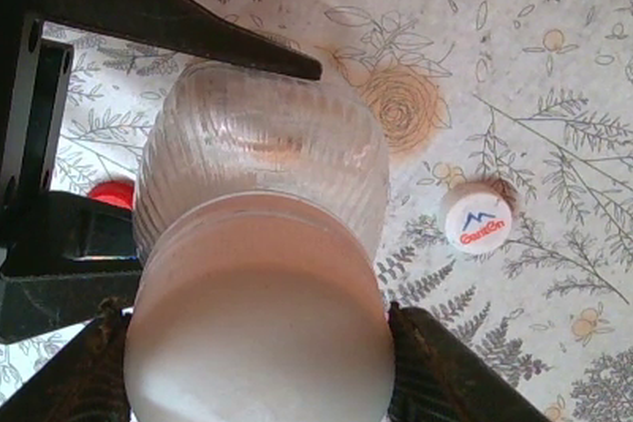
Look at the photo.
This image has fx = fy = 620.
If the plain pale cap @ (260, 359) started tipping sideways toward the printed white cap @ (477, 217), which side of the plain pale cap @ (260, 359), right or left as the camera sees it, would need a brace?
Right
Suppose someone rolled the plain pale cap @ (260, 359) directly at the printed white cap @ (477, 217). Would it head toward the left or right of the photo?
Right
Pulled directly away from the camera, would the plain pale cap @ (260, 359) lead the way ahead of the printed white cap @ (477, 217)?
No
